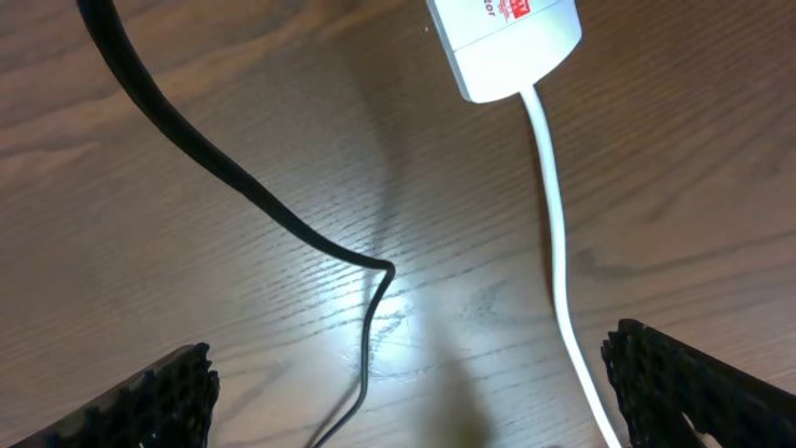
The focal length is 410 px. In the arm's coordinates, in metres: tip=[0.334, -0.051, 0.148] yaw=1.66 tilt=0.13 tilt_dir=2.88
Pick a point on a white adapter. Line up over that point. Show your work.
White adapter: at (510, 37)
Going straight down, the gripper lands at: (383, 201)
Error right in the picture ≈ 0.060 m
Error up in the picture ≈ 0.089 m
Picture right, in the arm's axes = (cos(yaw), sin(yaw)) = (cos(1.66), sin(1.66)) = (-0.089, 0.996)
Picture up, in the arm's axes = (-sin(yaw), cos(yaw)) = (-0.996, -0.089)
Move = error right · picture right + error up · picture up = 0.060 · (-0.089, 0.996) + 0.089 · (-0.996, -0.089) = (-0.094, 0.052) m
Goal = tip + move = (0.334, -0.051) + (-0.094, 0.052) = (0.240, 0.001) m
Distance to move = √((-0.094)² + 0.052²) = 0.107 m
Already lined up (within 0.02 m)? 0.107 ≥ 0.02, so no
